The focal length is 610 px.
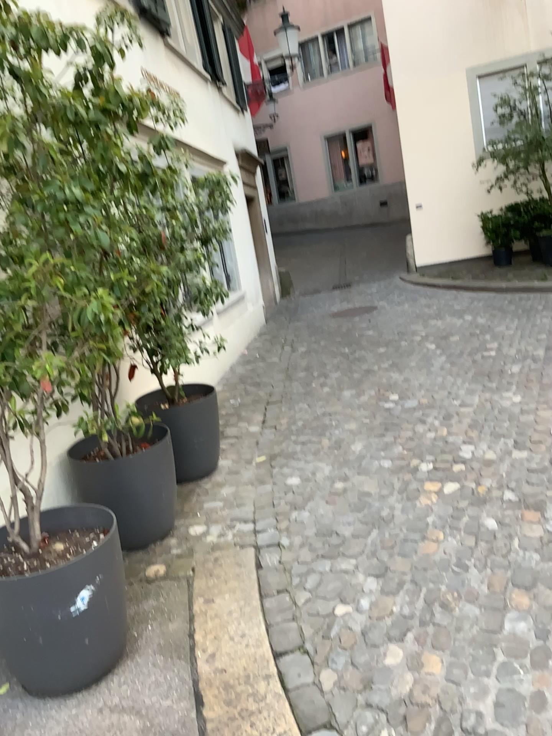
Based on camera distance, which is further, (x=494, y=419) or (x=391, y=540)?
(x=494, y=419)

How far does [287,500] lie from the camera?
349 centimetres

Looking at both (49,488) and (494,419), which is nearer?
(49,488)

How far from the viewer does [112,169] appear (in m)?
2.40

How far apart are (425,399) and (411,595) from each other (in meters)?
2.33

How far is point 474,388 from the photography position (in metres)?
4.70

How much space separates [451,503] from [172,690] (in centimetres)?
163

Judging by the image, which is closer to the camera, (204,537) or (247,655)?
(247,655)

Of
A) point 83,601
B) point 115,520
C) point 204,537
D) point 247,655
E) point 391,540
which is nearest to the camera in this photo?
point 83,601

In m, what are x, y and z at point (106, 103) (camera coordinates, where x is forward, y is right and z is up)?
(2.26, -0.63, 0.96)

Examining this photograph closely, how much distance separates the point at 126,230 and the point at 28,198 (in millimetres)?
361

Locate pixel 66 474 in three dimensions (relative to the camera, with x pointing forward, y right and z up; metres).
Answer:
(3.26, -1.12, -0.58)

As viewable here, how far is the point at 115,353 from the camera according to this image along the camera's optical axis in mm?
2514

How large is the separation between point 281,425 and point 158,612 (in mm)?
2223

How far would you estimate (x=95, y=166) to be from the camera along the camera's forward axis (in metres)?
2.25

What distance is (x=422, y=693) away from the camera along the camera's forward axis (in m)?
2.02

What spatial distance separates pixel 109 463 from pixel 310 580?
115 cm

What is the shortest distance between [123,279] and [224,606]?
1432 millimetres

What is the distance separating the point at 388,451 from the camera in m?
3.88

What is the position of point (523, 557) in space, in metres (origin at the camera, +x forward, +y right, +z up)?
(2.60, 1.04, -0.81)

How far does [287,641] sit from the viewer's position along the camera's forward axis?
2.35 metres

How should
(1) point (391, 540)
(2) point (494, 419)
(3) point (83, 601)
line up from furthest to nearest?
(2) point (494, 419)
(1) point (391, 540)
(3) point (83, 601)

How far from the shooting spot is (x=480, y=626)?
225cm
